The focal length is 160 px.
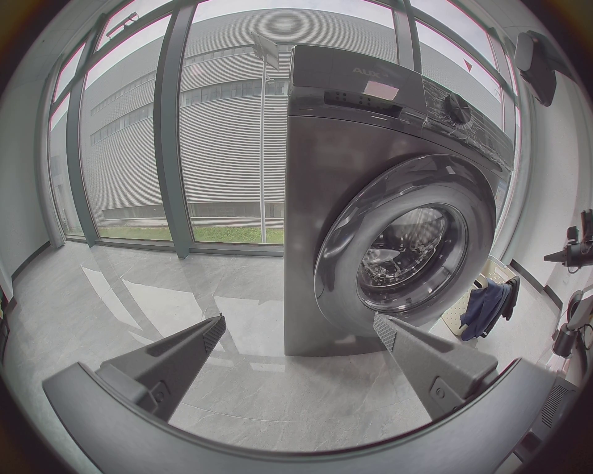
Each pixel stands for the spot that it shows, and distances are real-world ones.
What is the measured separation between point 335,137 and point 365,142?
46mm

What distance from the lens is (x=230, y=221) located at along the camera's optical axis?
3.546ft

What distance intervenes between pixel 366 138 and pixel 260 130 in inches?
32.48

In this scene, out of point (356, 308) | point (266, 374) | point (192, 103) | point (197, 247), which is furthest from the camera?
point (197, 247)

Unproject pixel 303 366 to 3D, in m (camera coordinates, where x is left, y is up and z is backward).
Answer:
(-0.029, -0.477, -0.493)

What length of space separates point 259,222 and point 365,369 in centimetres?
99.9

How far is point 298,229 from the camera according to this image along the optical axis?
0.910 feet

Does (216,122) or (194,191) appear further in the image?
(194,191)

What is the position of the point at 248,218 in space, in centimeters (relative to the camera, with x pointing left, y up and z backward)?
(32.2, 12.0, -107.2)

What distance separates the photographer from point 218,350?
51.5cm

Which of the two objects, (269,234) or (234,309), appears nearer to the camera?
(234,309)

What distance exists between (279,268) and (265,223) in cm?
32.3

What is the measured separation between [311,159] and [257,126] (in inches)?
31.91

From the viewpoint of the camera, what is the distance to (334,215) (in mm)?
264

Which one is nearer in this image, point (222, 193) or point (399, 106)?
point (399, 106)

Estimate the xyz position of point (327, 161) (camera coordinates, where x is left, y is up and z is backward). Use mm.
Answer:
(-47, 112, -224)

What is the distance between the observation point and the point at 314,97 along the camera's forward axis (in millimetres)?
178

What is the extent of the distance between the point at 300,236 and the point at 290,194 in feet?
0.247

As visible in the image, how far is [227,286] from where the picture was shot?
84.5cm

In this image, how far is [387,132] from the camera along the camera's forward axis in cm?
19.6

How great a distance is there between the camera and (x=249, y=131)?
2.660 ft

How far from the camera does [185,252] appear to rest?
1.053 m

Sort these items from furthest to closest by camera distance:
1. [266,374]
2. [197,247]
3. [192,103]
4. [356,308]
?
[197,247] > [192,103] > [266,374] > [356,308]
